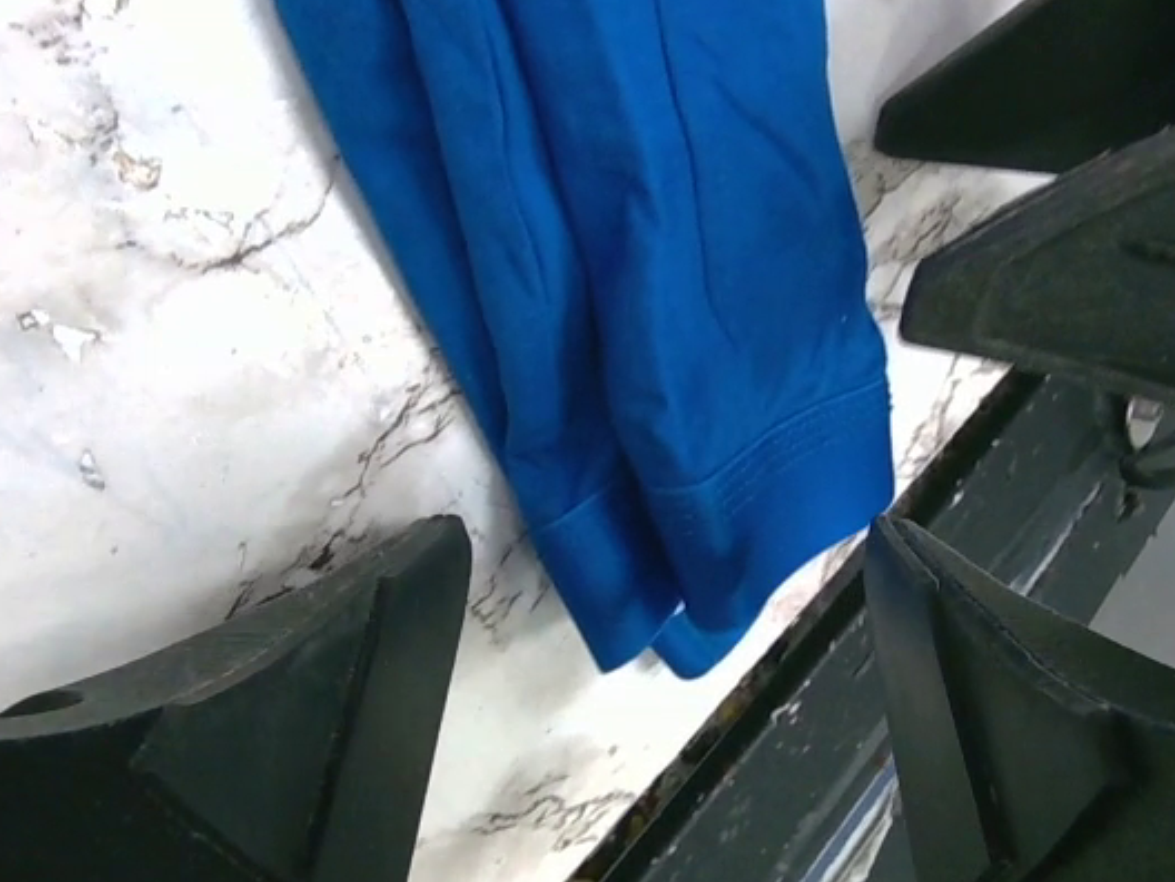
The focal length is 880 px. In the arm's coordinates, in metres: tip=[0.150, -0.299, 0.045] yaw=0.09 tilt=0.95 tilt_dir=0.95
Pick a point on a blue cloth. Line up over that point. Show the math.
Blue cloth: at (566, 79)
Going straight down, the gripper lands at: (605, 518)
Gap right in the image: about -0.011 m
Gap up in the image: about 0.074 m
Image right, in the arm's axes = (cos(yaw), sin(yaw)) = (cos(0.09), sin(0.09)) = (0.996, 0.090)
Image up, in the arm's axes = (-sin(yaw), cos(yaw)) = (-0.090, 0.996)
Move = gap right * image right + gap up * image up = -0.011 * (0.996, 0.090) + 0.074 * (-0.090, 0.996) = (-0.018, 0.073) m
New position = tip + move = (0.150, -0.299) + (-0.018, 0.073) = (0.132, -0.226) m
Distance to move = sqrt((-0.018)^2 + 0.073^2) = 0.075 m
Already lined up (within 0.02 m)? 0.075 >= 0.02, so no
